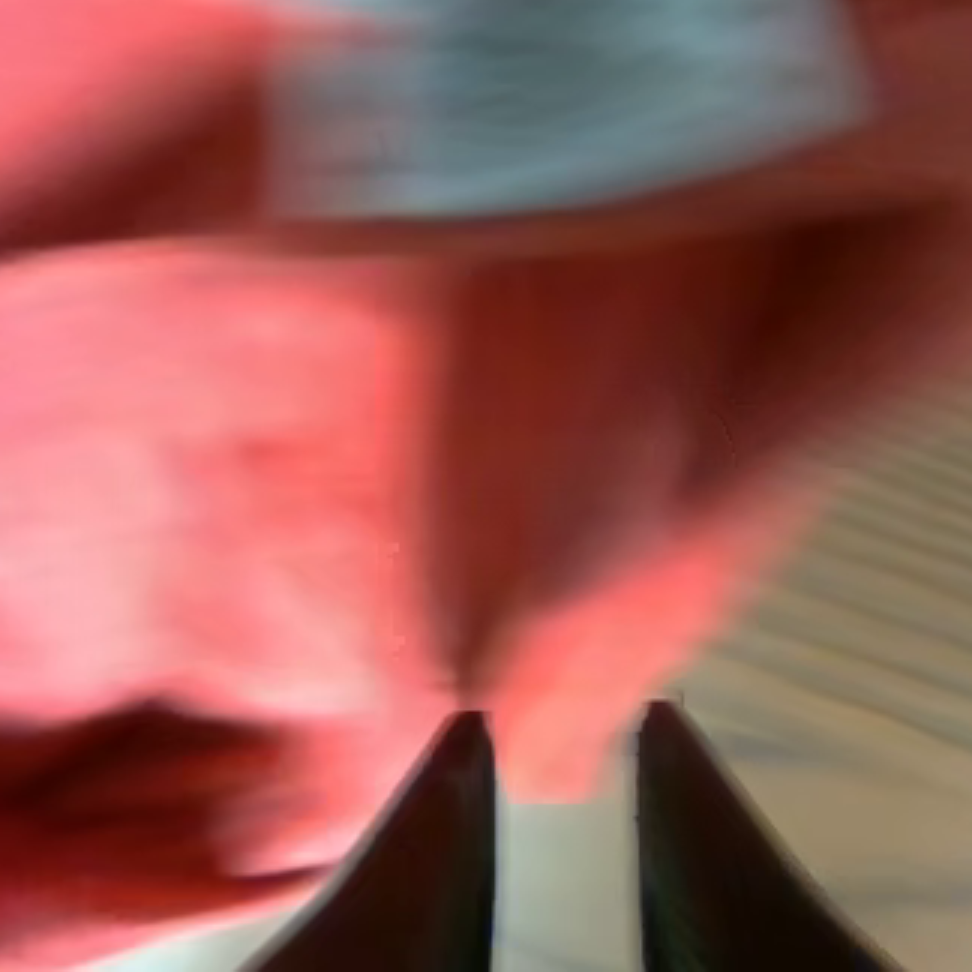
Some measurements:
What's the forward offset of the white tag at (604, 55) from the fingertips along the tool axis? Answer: 56 mm.
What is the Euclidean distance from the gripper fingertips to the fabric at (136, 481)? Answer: 83 mm.
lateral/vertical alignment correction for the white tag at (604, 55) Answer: Right by 5 mm, then up by 63 mm.
